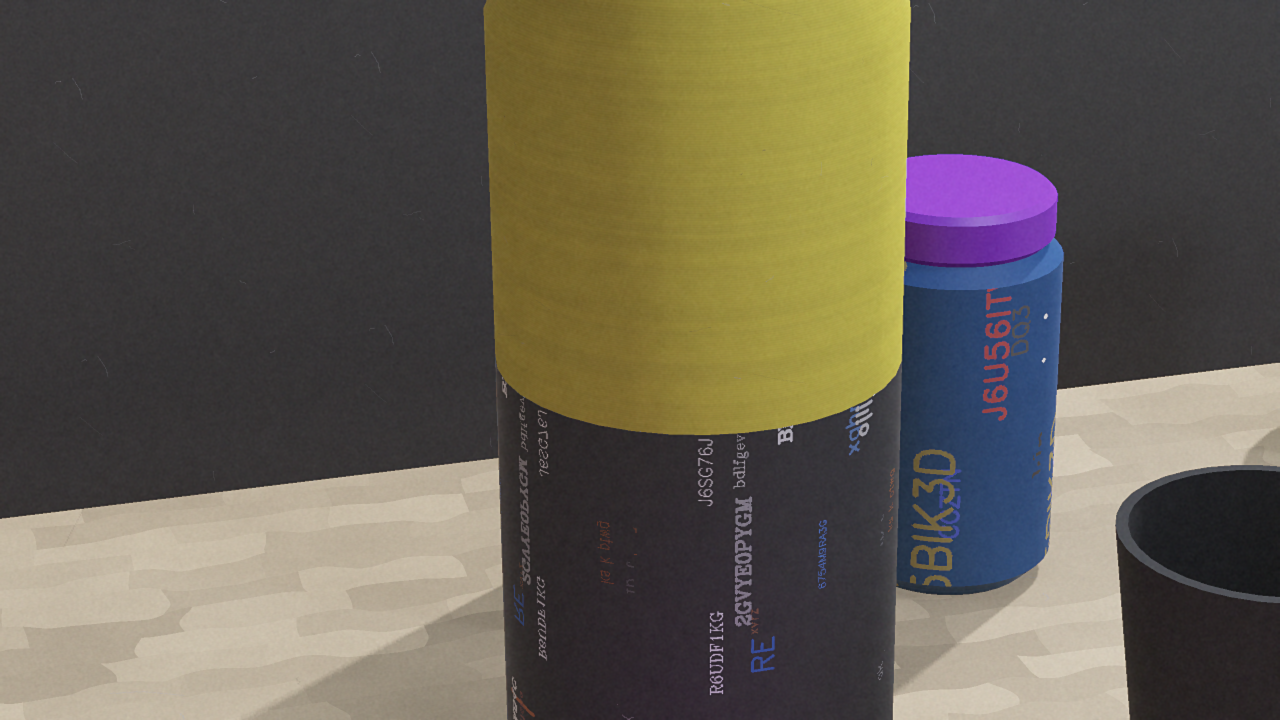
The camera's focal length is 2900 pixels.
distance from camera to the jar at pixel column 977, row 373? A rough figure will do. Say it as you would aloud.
Eighty-two centimetres

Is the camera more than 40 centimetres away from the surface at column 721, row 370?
Yes

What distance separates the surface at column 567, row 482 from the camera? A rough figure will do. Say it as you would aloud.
Sixty centimetres

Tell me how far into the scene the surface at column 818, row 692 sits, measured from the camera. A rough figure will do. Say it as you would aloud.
Sixty-two centimetres

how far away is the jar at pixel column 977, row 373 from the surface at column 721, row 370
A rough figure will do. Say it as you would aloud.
Twenty-five centimetres

